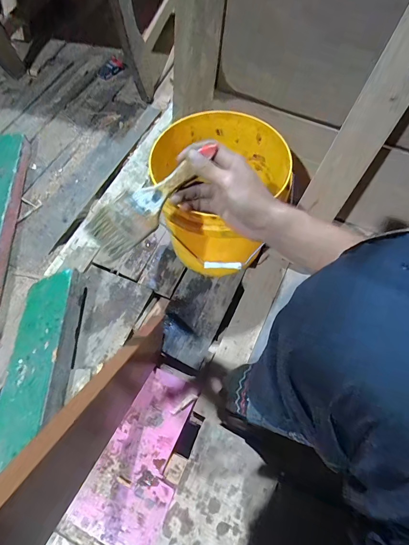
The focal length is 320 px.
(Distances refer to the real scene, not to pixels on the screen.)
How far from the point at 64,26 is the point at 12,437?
1526 mm

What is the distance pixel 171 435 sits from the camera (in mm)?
608

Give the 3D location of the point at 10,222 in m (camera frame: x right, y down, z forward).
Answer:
(-0.497, -0.128, 0.824)

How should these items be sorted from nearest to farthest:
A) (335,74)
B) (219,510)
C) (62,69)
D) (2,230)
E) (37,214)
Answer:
(219,510), (335,74), (2,230), (37,214), (62,69)

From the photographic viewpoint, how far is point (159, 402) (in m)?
0.639

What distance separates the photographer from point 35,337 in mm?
639

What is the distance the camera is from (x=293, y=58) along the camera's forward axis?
0.670 metres

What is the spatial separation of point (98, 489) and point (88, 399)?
0.295 m

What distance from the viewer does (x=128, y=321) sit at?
725 mm

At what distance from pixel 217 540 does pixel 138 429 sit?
222 mm

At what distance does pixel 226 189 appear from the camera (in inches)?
15.18

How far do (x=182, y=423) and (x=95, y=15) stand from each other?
4.849ft

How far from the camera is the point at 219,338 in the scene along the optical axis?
74.0cm

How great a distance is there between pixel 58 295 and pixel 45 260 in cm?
18.5

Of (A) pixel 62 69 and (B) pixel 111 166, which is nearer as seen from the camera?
(B) pixel 111 166

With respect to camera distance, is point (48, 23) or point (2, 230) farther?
point (48, 23)

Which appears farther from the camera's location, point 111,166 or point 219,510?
point 111,166

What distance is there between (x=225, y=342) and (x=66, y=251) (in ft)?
1.489

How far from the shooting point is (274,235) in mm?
390

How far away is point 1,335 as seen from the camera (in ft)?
2.359

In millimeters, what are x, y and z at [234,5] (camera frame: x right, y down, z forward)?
(60, -530, 639)

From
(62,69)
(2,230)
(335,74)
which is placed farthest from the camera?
(62,69)

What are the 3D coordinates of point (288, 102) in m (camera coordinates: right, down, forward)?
(0.218, -0.440, 0.833)
